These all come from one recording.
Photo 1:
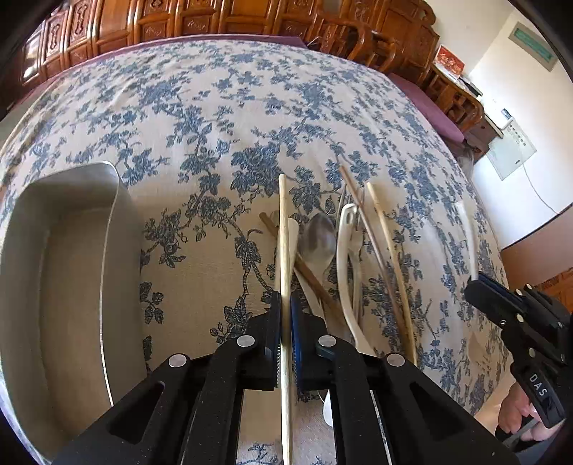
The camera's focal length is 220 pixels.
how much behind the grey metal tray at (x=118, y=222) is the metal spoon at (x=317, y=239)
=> about 0.080 m
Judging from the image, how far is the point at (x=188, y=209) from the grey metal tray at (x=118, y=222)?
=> about 0.066 m
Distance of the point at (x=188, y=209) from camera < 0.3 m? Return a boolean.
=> true
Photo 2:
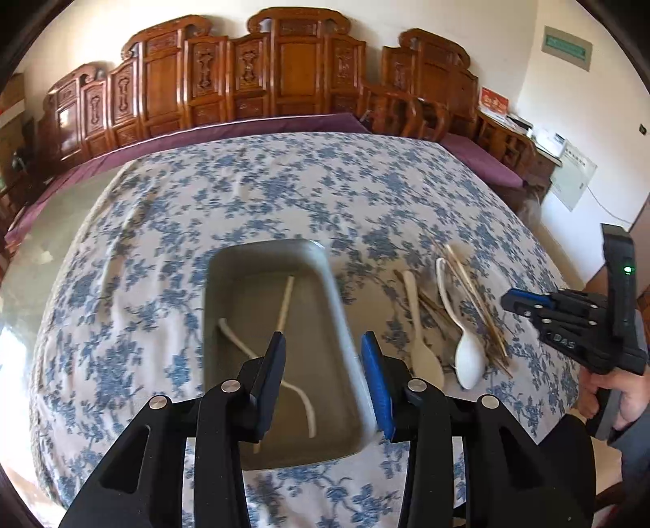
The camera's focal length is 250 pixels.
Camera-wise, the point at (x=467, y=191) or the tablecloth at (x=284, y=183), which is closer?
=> the tablecloth at (x=284, y=183)
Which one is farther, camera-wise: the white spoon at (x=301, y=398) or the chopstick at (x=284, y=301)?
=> the chopstick
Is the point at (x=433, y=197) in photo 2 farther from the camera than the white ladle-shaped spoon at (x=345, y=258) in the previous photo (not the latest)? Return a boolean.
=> true
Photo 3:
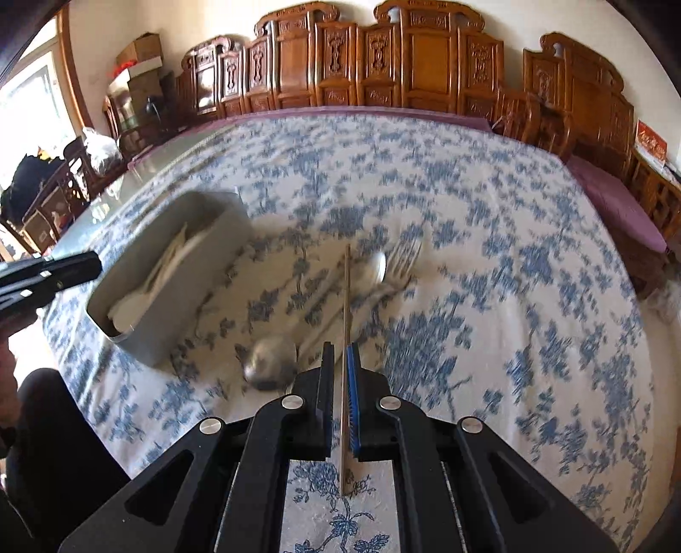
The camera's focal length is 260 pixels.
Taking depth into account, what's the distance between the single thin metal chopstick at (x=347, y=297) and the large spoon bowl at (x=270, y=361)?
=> about 0.083 m
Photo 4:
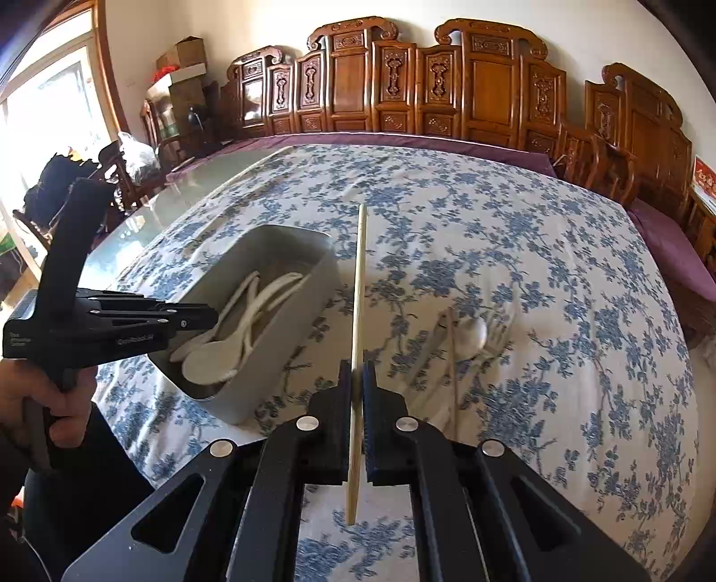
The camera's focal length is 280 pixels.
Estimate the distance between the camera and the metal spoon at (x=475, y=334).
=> about 0.246 m
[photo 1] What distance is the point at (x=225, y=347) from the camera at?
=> about 0.075 m
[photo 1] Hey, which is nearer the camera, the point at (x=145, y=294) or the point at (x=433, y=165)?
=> the point at (x=145, y=294)
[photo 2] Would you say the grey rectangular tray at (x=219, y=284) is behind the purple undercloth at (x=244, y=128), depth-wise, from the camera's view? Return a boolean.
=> false
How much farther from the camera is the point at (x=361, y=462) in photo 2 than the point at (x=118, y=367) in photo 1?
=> 0.105 m
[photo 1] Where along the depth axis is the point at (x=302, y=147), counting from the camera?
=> about 0.218 m
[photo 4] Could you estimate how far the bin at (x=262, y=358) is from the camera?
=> about 0.210 m
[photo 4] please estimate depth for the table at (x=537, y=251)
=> about 0.318 m
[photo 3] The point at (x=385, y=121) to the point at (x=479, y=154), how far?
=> about 0.251 m
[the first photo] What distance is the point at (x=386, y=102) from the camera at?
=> about 0.355 m
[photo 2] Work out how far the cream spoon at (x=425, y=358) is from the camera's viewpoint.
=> about 0.241 m
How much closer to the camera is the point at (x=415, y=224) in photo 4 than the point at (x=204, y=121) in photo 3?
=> 1.018 m
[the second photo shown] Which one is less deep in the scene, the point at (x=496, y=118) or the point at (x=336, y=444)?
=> the point at (x=336, y=444)
